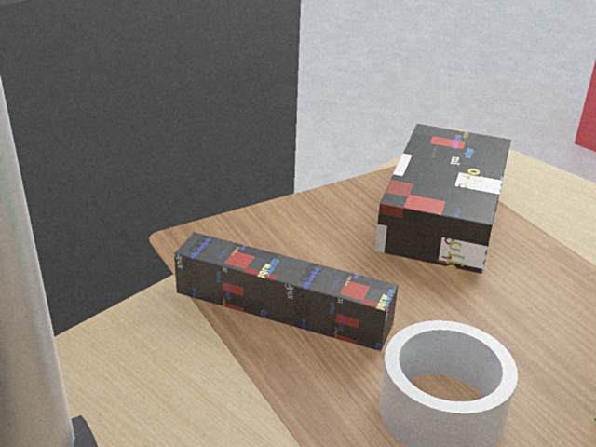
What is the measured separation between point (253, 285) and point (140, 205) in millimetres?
448

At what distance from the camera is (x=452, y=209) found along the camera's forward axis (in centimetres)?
73.6

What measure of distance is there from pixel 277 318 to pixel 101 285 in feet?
1.562

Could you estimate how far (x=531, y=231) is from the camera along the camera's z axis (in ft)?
2.663

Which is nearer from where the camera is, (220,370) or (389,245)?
(220,370)

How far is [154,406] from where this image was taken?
23.40 inches

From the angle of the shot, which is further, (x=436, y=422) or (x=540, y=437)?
(x=540, y=437)

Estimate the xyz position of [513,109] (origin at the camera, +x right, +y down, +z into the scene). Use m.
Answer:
(0.842, -0.445, 3.052)

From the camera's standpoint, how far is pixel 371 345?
65.2cm

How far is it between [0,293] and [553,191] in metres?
0.698

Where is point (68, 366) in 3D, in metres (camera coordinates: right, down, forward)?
(-0.184, 0.115, 0.627)

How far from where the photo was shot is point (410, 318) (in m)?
0.689

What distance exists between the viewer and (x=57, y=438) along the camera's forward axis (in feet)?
1.229

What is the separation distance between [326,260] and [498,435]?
0.253m

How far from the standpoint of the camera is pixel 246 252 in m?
0.686

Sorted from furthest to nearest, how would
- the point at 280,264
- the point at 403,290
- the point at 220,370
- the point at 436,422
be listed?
the point at 403,290, the point at 280,264, the point at 220,370, the point at 436,422

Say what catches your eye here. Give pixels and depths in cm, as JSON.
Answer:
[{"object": "box", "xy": [443, 198], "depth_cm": 75.1}]

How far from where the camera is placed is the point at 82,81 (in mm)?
921
